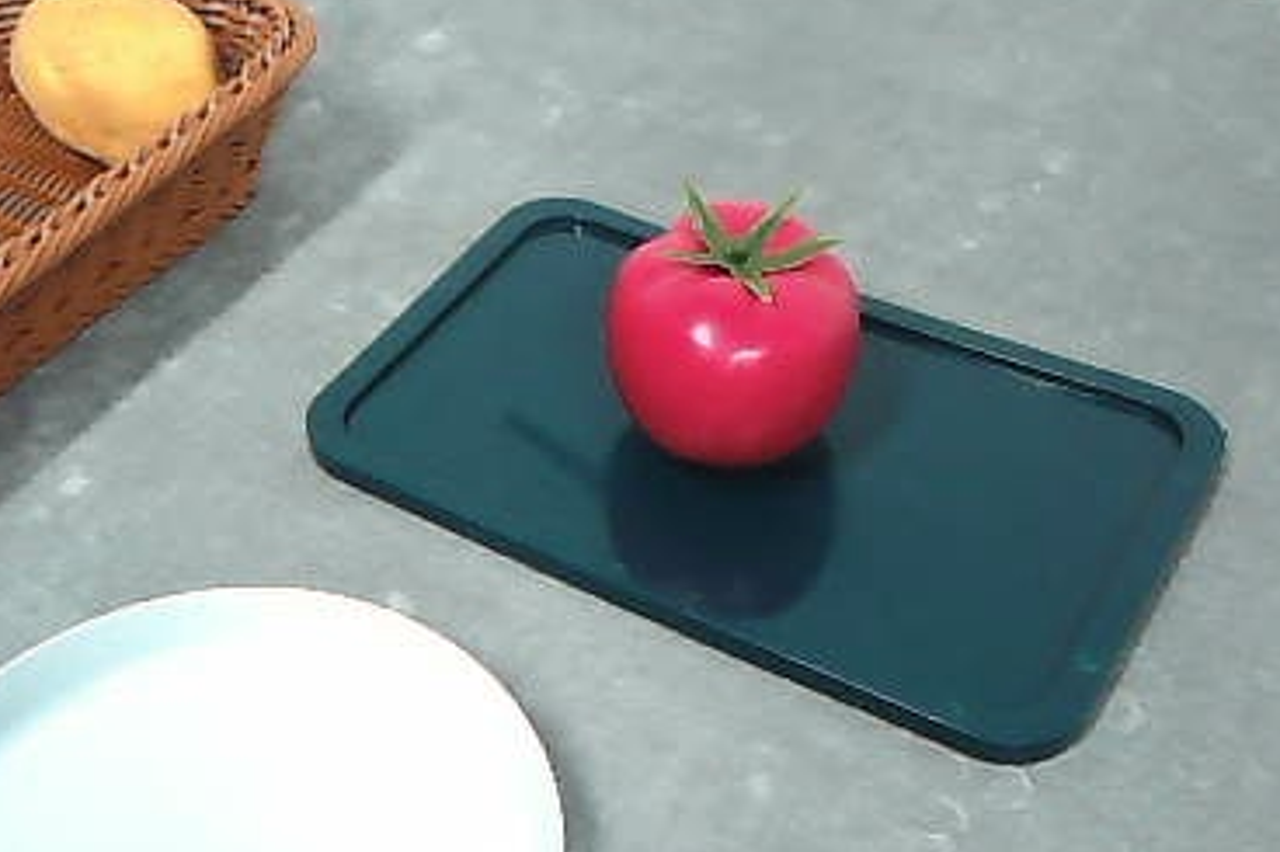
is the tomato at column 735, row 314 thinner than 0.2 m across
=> yes
